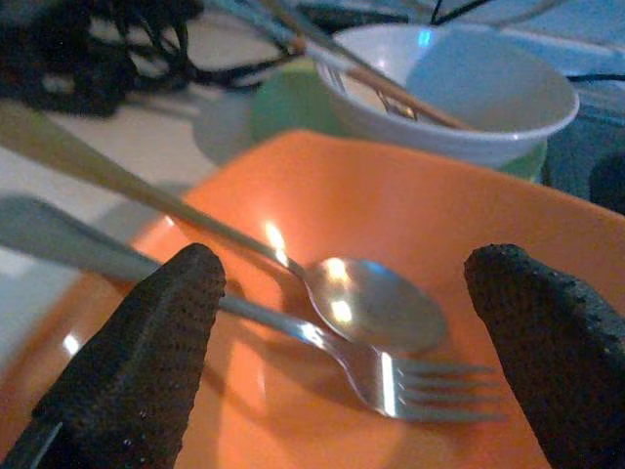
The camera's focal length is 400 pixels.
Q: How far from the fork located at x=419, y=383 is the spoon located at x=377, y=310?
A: 0.032 m.
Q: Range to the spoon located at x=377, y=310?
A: 0.161 m.
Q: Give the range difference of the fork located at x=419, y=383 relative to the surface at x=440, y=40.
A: -0.142 m.
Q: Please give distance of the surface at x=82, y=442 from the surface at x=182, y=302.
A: 0.029 m.
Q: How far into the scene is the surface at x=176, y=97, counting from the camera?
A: 0.330 m.
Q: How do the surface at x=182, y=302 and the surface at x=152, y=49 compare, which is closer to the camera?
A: The surface at x=182, y=302.
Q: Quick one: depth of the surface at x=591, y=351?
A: 0.062 m.
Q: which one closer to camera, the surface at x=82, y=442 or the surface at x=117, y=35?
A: The surface at x=82, y=442.
